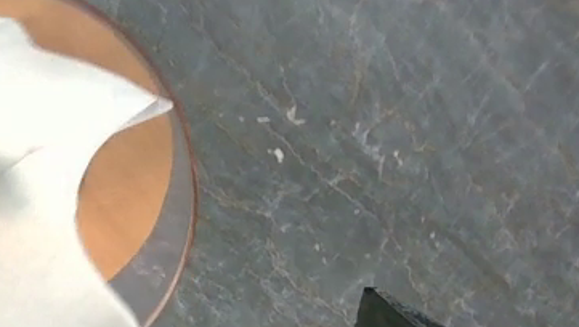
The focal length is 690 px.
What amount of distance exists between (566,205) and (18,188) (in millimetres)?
411

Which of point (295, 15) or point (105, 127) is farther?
point (295, 15)

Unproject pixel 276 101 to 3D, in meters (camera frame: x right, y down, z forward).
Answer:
(-0.009, -0.036, 0.418)

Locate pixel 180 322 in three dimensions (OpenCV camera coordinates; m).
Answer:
(-0.068, 0.100, 0.420)

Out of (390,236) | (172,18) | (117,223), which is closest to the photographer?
(117,223)

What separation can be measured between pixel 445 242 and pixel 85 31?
0.301 metres

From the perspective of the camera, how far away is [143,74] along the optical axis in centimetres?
24.9

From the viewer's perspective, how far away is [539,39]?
1.527 ft

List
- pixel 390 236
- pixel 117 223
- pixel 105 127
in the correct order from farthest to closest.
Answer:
pixel 390 236 > pixel 117 223 > pixel 105 127

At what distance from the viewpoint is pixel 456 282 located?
18.73 inches

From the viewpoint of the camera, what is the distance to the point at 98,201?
24.9cm

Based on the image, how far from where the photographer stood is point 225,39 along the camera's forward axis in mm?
403

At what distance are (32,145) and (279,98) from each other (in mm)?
263

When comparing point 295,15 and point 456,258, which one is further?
point 456,258

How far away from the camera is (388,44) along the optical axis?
43.5cm

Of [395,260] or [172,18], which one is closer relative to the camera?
[172,18]

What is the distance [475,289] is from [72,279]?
1.177ft

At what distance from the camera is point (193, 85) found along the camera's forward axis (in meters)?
0.401

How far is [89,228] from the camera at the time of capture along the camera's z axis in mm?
249

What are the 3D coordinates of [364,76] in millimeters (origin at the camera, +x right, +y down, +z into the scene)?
(43, -51, 433)

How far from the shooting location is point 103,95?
0.169m

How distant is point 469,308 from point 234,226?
0.174 m

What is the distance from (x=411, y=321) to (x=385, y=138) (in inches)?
12.86
